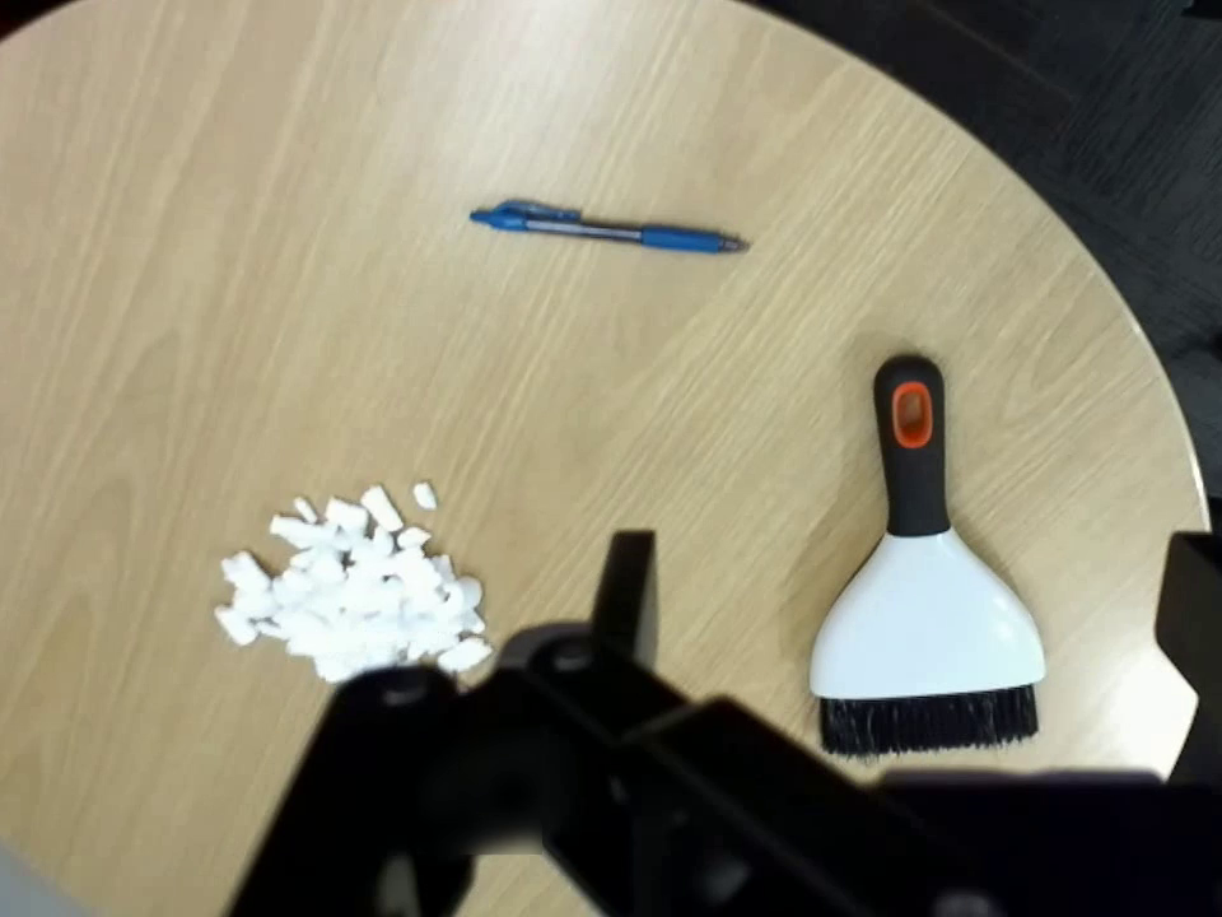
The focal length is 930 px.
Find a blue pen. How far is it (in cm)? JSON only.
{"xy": [609, 231], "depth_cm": 46.9}
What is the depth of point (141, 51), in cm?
44.1
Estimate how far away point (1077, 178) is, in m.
1.098
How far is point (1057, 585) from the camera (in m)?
0.579
